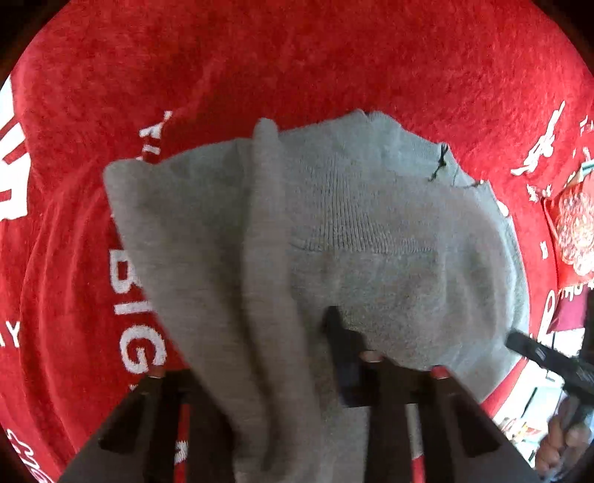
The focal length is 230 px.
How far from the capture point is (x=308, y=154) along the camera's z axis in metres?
0.143

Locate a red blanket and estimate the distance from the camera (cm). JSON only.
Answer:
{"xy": [297, 56], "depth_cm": 9.5}

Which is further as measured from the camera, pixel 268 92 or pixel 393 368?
pixel 268 92

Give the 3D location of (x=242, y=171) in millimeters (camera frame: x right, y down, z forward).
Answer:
(-33, -48, 128)

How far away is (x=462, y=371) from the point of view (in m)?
0.143

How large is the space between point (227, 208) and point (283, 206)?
0.031 meters

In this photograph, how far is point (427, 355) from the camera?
0.134m

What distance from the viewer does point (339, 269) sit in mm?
131

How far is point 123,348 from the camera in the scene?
0.096 metres

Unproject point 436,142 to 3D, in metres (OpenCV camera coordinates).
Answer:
(0.146, -0.116, 0.192)

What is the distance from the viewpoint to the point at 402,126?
168mm

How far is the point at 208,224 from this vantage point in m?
0.118

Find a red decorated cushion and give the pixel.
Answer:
[574, 230]

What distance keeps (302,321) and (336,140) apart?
0.406 ft

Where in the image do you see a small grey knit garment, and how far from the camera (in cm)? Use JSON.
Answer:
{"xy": [334, 230], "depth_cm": 13.5}

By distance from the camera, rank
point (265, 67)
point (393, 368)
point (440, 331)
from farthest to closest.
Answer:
point (440, 331) > point (265, 67) > point (393, 368)

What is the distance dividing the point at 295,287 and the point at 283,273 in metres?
0.013

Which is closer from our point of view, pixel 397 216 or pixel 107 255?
pixel 107 255

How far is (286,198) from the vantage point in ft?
0.431

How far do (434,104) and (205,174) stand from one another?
18.7 centimetres
